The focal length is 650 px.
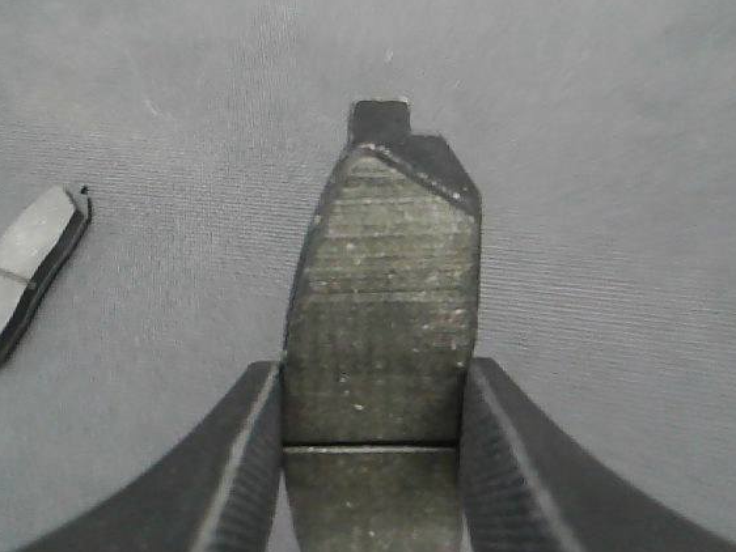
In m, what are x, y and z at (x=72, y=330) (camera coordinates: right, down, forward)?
(-0.148, 0.027, 0.329)

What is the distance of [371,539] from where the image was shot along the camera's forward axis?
0.123 m

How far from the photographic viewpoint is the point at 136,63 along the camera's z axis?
1.280ft

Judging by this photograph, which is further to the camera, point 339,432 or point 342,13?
point 342,13

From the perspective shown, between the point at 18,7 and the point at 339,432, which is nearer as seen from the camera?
the point at 339,432

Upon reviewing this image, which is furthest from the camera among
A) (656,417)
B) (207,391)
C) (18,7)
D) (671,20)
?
(18,7)

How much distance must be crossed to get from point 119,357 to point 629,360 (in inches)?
9.19

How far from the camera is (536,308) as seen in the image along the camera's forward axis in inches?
11.33

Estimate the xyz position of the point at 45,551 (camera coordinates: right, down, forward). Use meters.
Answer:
(-0.032, 0.027, 0.066)

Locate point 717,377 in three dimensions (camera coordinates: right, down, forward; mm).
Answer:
(140, 41, 264)

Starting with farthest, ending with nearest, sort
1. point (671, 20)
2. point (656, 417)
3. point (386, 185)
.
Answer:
1. point (671, 20)
2. point (656, 417)
3. point (386, 185)

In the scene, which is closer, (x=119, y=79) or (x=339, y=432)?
(x=339, y=432)

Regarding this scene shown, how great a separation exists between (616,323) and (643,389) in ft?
0.094

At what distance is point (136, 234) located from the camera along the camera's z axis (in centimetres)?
34.3

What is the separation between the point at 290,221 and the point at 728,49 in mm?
235

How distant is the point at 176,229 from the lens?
339 mm

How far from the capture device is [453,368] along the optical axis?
0.384 ft

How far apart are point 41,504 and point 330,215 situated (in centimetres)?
26.3

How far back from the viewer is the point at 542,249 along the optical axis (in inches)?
11.71

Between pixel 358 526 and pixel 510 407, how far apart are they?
41mm

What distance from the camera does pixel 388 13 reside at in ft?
1.211

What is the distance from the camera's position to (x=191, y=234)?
33.6 centimetres

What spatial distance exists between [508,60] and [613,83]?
54 millimetres
